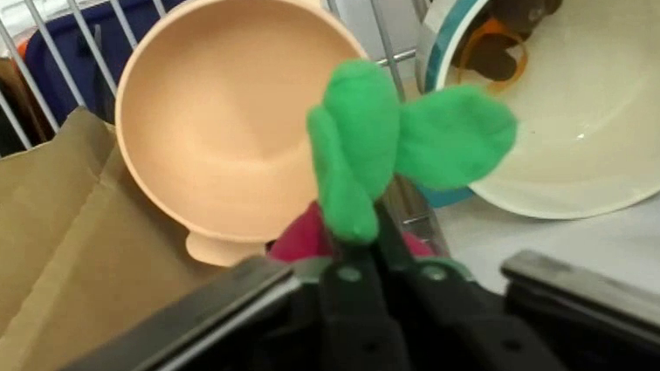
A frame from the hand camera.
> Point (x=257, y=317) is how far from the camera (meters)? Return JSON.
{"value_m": 0.111}
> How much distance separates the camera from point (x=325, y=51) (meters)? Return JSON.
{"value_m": 0.288}
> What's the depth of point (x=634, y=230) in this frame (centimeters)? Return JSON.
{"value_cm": 29.2}
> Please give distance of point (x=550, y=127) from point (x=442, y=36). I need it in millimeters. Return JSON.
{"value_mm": 93}
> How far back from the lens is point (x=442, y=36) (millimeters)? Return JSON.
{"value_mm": 276}
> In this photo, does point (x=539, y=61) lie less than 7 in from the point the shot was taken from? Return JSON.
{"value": false}
